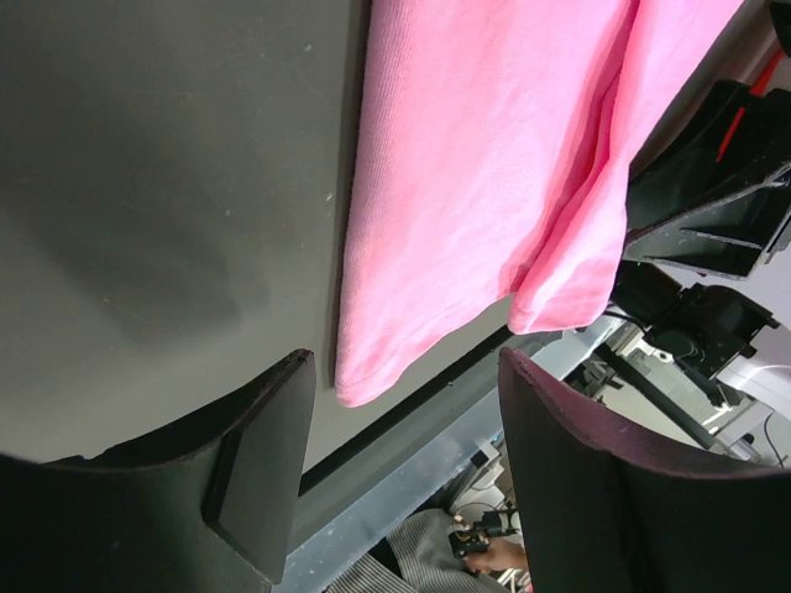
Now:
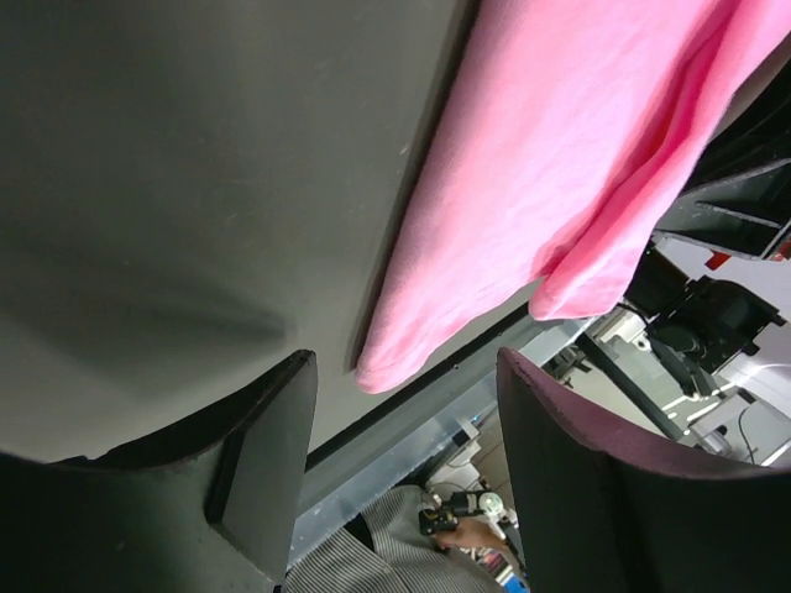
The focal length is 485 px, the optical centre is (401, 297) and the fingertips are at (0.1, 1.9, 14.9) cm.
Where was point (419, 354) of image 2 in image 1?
[392, 369]
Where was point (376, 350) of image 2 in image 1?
[344, 366]
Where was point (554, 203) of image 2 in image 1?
[497, 227]
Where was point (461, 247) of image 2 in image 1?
[409, 271]
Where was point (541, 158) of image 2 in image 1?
[465, 192]
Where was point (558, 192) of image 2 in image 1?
[496, 217]
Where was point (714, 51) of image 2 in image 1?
[617, 86]
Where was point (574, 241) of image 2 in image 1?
[532, 259]
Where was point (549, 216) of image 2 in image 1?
[496, 239]
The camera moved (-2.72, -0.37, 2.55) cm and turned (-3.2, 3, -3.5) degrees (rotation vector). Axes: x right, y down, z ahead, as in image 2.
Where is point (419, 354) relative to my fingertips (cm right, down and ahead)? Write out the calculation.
Same point in image 1: (392, 369)
Lens distortion: small
Corrected for the turn = (392, 369) rotated by (3.2, -3, 3.5) degrees = (363, 340)
Parallax in x = 363 − 419 = -56 px
Pixels from centre = 363 − 401 = -38 px
Depth = (focal length × move right − pixels from centre × move ahead) ÷ parallax = (485 × (-2.72) − (-38) × 2.55) ÷ (-56) = (-1319.2 − (-96.9)) ÷ (-56) = -1222.3 ÷ (-56) = 21.8 cm
Right of the camera = (x − centre x) × depth ÷ focal length = (419 − 401) × 21.8 ÷ 485 = 0.8 cm
Down from the camera = (y − centre y) × depth ÷ focal length = (354 − 297) × 21.8 ÷ 485 = 2.6 cm
Offset = (right, down, depth) − fingertips = (0.8, 2.6, 21.8) − (0.1, 1.9, 14.9) = (0.7, 0.7, 6.9) cm
Would the fingertips close on that exact spot? no
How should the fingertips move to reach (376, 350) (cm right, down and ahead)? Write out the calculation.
Same point in image 1: (344, 366)
Lens distortion: small
Corrected for the turn = (344, 366) rotated by (3.2, -3, 3.5) degrees = (315, 335)
Parallax in x = 315 − 376 = -61 px
Pixels from centre = 315 − 401 = -86 px
Depth = (focal length × move right − pixels from centre × move ahead) ÷ parallax = (485 × (-2.72) − (-86) × 2.55) ÷ (-61) = (-1319.2 − (-219.3)) ÷ (-61) = -1099.9 ÷ (-61) = 18.0 cm
Right of the camera = (x − centre x) × depth ÷ focal length = (376 − 401) × 18.0 ÷ 485 = -0.9 cm
Down from the camera = (y − centre y) × depth ÷ focal length = (350 − 297) × 18.0 ÷ 485 = 2.0 cm
Offset = (right, down, depth) − fingertips = (-0.9, 2.0, 18.0) − (0.1, 1.9, 14.9) = (-1.0, 0.1, 3.1) cm
Would the fingertips close on that exact spot? no
